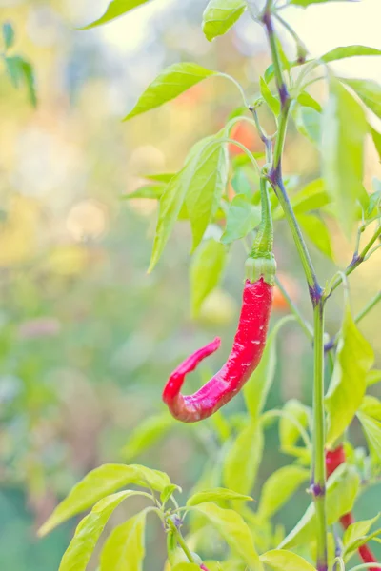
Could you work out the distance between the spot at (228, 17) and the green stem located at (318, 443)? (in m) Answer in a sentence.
A straight line from the spot at (228, 17) to the green stem located at (318, 443) would be 0.215 meters long.
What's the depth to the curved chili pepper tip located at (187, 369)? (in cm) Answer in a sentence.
The depth of the curved chili pepper tip located at (187, 369) is 44.7 centimeters.
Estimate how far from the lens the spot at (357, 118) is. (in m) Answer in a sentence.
From the viewpoint of this photo, the spot at (357, 118) is 0.360 meters away.
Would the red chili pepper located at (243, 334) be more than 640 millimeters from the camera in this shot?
No.
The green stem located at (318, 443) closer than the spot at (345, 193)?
No.
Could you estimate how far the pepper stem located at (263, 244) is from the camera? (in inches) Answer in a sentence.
Measured from the camera, the pepper stem located at (263, 244) is 18.6 inches away.
